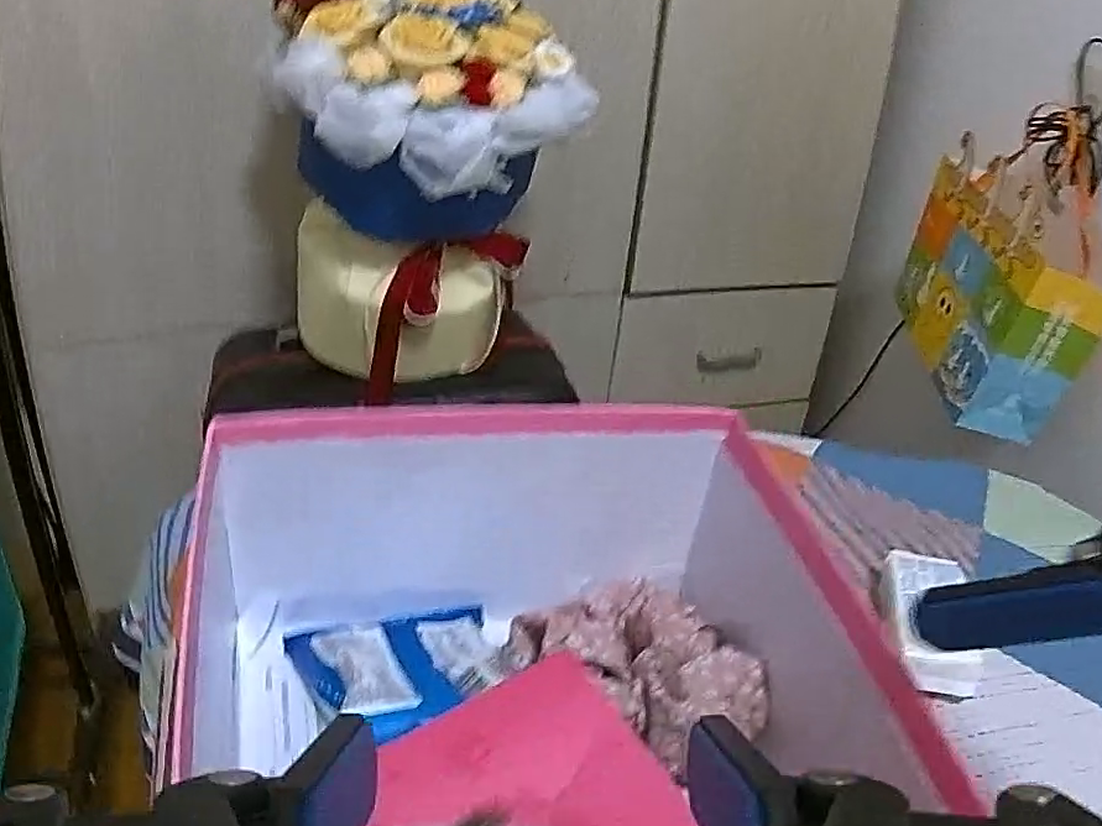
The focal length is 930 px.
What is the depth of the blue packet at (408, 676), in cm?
36.5
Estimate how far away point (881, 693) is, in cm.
26.6
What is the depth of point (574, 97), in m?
0.692
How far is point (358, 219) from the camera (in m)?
0.700
